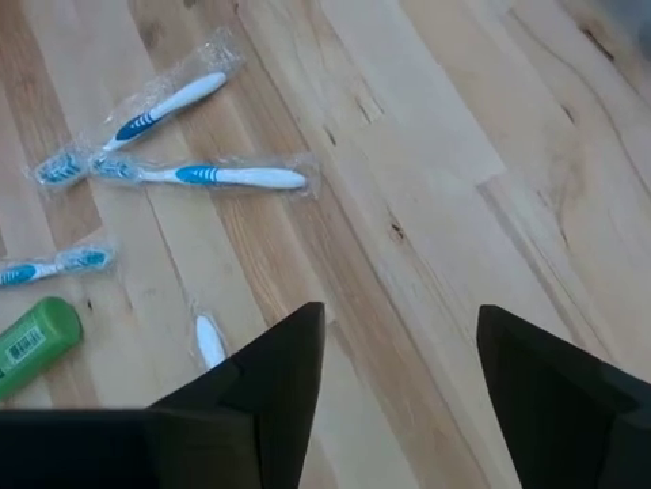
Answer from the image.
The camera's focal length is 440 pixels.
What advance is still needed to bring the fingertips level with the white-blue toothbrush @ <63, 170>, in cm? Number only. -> 22.6
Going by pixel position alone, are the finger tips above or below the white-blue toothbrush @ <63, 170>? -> Below
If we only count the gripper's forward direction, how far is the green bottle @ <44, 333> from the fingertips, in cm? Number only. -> 15.9
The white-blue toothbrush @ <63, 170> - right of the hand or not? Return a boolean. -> False
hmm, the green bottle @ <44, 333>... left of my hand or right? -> left
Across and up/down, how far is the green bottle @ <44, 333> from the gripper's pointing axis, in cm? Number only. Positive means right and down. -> [-22.6, 10.2]
